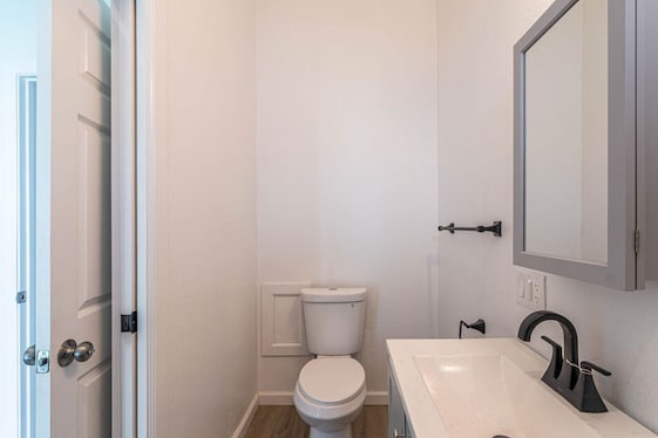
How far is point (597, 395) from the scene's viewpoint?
25.6 inches

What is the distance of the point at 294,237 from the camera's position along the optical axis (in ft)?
7.02

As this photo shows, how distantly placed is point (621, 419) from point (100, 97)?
1.63 m

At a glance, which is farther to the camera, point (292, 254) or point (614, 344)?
point (292, 254)

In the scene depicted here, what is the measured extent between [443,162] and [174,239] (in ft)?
5.19

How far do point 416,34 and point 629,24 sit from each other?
1.79 meters

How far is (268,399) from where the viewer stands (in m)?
2.11

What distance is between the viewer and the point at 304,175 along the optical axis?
2.14 meters

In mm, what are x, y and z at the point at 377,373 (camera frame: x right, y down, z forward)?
(334, 1057, 2076)

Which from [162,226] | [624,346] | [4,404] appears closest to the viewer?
[624,346]

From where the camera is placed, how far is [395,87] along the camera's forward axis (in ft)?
6.97

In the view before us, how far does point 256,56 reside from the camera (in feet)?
7.09

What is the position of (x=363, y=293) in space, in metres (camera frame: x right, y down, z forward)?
(0.22, 0.48, 1.95)

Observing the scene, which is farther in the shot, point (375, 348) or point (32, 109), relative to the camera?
point (375, 348)

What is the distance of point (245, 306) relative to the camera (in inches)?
75.7

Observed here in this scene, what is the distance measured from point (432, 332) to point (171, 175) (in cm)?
182

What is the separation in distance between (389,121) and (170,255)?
5.26ft

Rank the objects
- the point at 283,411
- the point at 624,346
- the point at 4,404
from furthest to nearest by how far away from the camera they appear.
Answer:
1. the point at 283,411
2. the point at 4,404
3. the point at 624,346

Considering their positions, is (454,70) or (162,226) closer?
(162,226)

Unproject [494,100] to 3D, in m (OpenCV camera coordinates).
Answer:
(0.69, -0.49, 1.26)

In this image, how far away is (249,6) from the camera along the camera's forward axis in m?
2.05

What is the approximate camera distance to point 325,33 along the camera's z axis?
7.04 ft

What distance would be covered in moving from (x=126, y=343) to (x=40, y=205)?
0.49 meters
